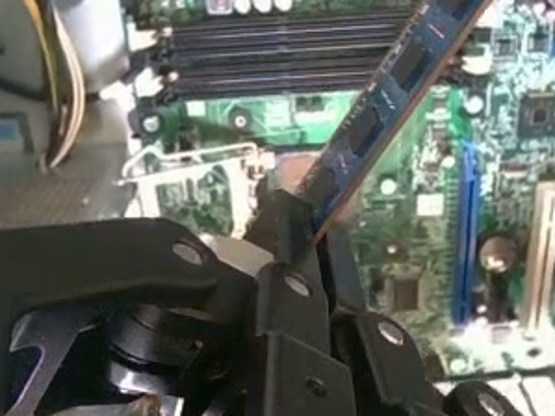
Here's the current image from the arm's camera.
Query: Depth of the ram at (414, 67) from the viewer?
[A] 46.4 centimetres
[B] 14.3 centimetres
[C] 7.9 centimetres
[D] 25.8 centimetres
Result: [B]
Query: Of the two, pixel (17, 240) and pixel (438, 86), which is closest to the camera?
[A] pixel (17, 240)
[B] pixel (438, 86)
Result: [A]
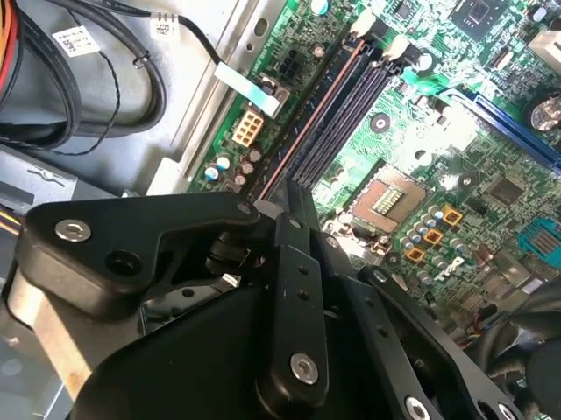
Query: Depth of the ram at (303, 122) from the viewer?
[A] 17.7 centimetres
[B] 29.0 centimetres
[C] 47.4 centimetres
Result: [A]
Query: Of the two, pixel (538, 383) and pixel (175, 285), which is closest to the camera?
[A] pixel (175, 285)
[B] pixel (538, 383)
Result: [A]
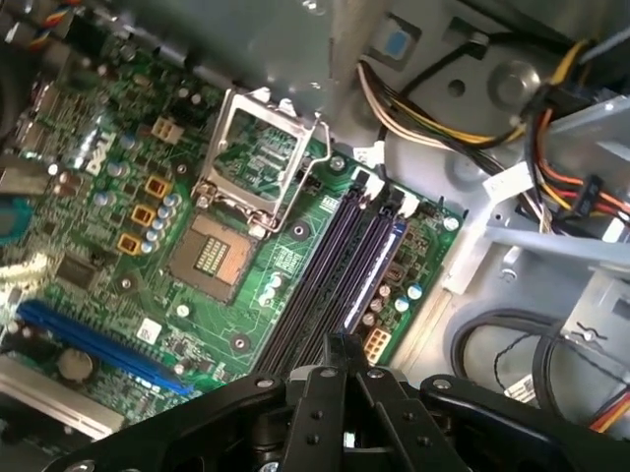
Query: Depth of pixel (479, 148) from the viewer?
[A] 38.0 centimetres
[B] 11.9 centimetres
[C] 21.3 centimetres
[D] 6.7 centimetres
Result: [C]
